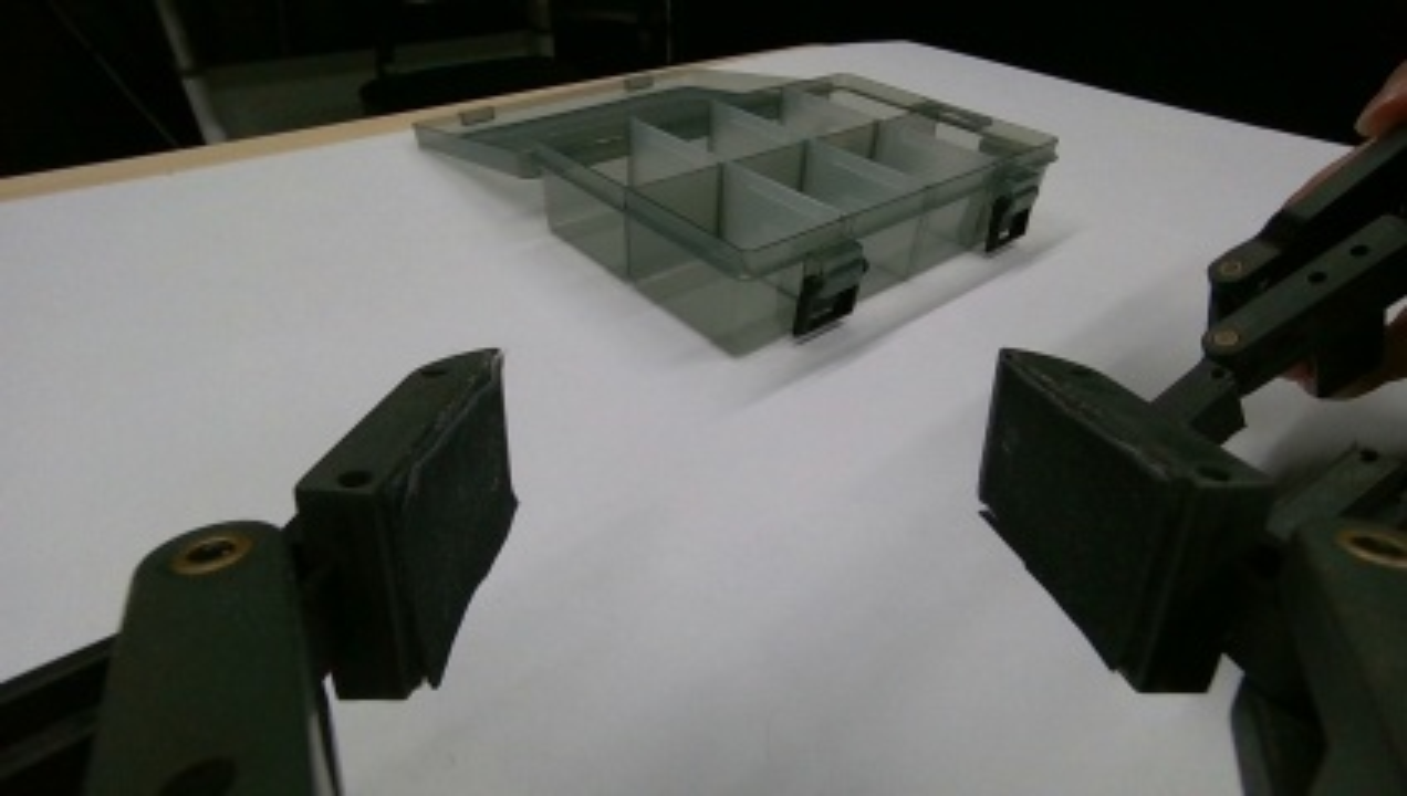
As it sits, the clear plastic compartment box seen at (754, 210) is forty-four millimetres tall.
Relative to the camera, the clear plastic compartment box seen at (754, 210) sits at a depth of two hundred seventy-six millimetres.
